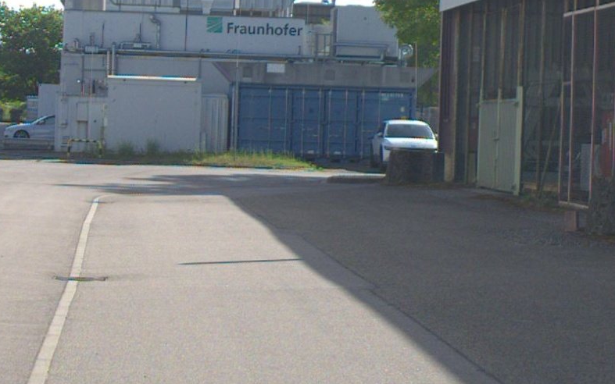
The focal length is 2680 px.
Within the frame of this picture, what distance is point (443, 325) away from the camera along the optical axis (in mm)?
19100

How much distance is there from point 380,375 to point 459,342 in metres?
2.21

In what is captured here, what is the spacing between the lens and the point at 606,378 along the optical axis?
15.4 metres

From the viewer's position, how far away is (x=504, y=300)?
70.7 ft

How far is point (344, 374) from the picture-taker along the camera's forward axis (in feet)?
51.0

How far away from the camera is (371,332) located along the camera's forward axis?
18423 millimetres

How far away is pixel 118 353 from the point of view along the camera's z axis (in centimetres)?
1694

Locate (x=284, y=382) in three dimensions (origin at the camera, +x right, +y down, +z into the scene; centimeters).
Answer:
(-13, 107, 1511)

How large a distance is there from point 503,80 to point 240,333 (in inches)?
1688

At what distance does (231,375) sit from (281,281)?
29.9 ft

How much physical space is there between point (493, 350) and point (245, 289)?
6765mm

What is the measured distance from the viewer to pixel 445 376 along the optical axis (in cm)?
1537

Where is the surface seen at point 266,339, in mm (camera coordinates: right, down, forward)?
(-281, 987, 18071)

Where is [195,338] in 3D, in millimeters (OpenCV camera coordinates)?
(-758, 993, 18244)

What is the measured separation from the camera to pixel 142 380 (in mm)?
15275

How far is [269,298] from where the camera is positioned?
2189 cm
